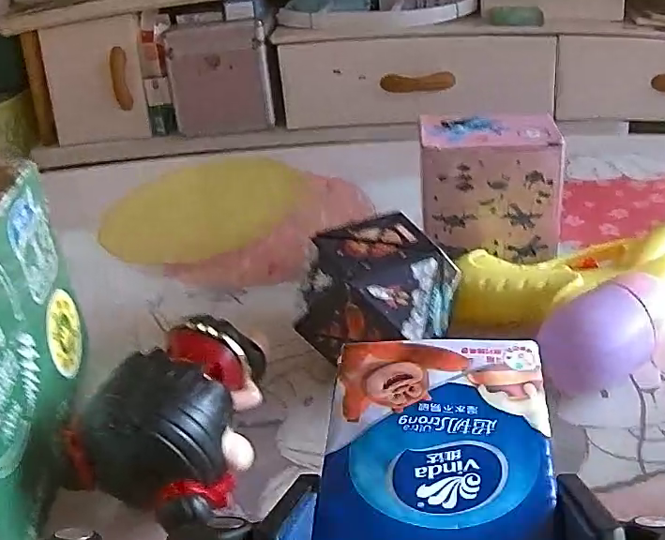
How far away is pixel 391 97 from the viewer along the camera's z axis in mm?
1334

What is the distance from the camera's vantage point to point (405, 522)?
0.122 m

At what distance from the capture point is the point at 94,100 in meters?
1.409

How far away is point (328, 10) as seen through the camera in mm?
1318

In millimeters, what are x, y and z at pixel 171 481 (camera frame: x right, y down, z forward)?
(-56, 69, 224)

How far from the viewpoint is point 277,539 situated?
106mm

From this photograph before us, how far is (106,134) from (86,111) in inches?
2.71

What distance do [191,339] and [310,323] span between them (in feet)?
0.162

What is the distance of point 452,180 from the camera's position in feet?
1.089

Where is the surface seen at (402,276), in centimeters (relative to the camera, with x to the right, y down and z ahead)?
(2.6, 0.2, 26.3)

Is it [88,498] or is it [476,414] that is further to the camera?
[88,498]

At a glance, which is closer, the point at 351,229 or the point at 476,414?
the point at 476,414

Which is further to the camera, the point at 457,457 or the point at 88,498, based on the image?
the point at 88,498

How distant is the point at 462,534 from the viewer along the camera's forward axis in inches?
4.63

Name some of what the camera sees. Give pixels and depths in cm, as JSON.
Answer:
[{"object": "yellow toy", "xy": [573, 277], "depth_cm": 28.1}, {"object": "black polyhedron", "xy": [376, 287], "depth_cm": 26.2}, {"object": "pink box", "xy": [491, 188], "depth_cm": 33.2}, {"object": "dark-haired doll", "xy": [165, 427], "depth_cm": 22.4}, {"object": "purple egg-shaped toy", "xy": [606, 334], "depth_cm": 25.3}, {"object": "blue Vinda tissue pack", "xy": [437, 470], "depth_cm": 13.0}]

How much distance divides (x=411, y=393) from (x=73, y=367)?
0.198m

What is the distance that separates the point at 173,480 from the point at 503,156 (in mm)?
207

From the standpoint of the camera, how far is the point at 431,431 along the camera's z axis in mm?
137
